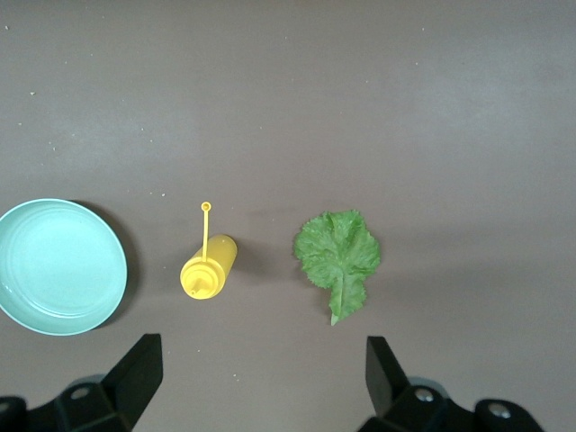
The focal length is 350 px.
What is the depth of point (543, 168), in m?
0.495
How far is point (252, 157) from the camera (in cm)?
49.0
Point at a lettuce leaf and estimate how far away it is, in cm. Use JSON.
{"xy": [337, 249], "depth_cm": 49.7}
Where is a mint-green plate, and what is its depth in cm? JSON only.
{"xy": [63, 260], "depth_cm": 50.2}
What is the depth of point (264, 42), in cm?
46.8
